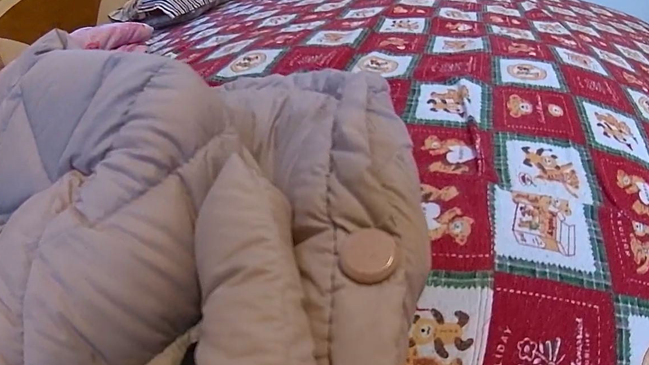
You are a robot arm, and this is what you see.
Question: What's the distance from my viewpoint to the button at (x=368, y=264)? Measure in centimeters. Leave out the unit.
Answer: 8.2

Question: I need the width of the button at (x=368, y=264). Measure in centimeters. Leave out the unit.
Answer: 1.5

